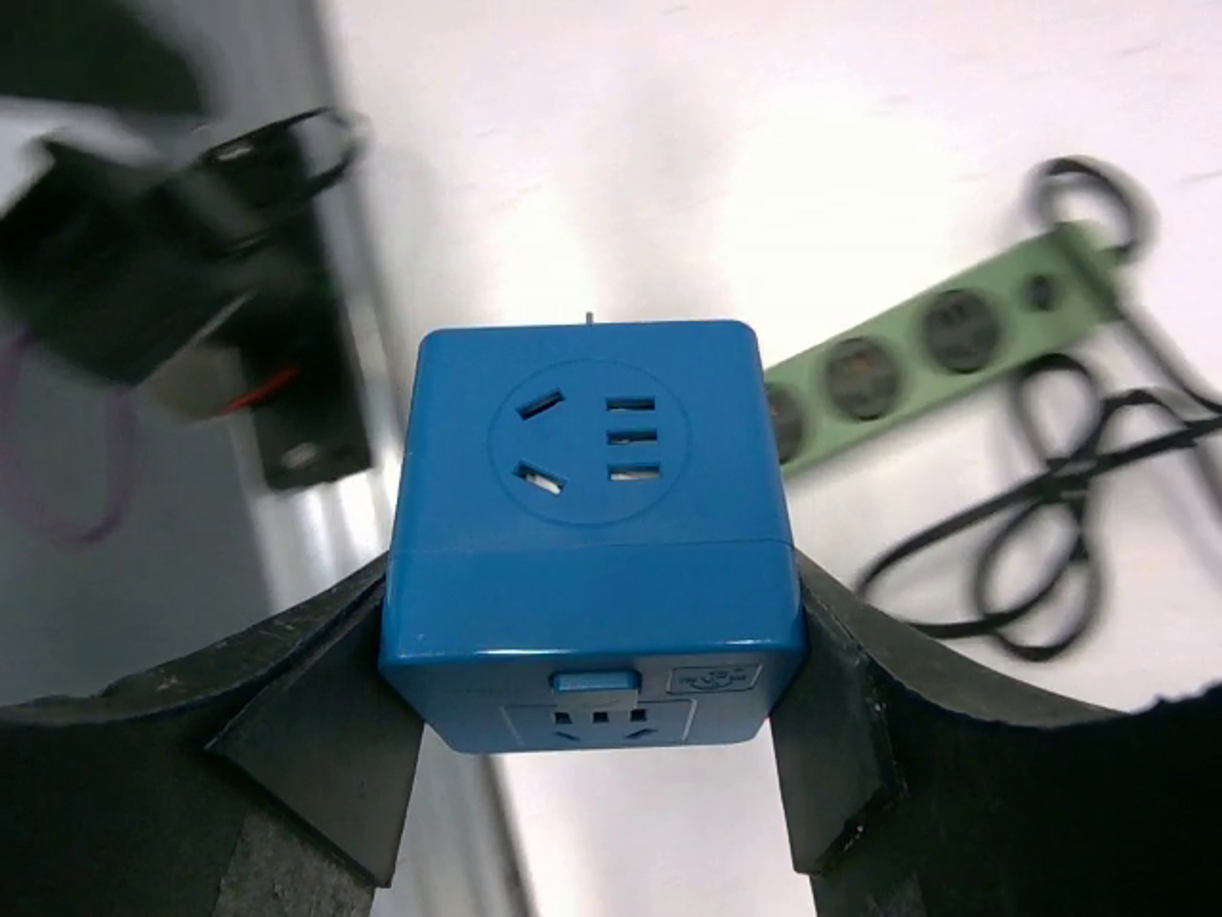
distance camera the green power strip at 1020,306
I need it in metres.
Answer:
about 0.31 m
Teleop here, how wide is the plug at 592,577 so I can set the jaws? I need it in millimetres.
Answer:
about 58 mm
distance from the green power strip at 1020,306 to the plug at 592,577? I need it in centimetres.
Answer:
about 28 cm
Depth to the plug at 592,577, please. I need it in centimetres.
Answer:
about 10 cm
